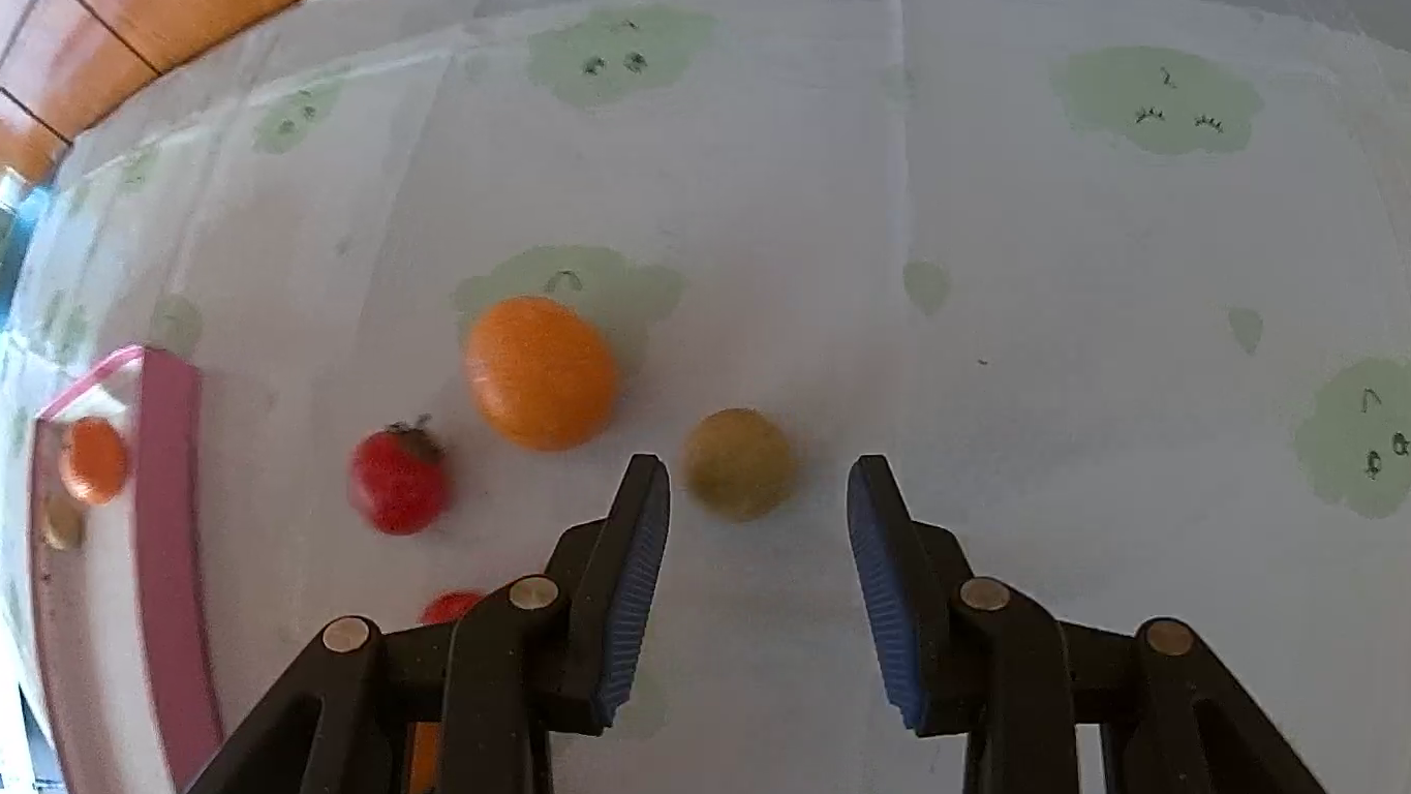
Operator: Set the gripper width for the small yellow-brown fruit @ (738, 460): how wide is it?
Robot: 2.3 cm
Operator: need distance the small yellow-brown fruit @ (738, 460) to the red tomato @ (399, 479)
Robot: 8.7 cm
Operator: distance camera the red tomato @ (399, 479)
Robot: 13.7 cm
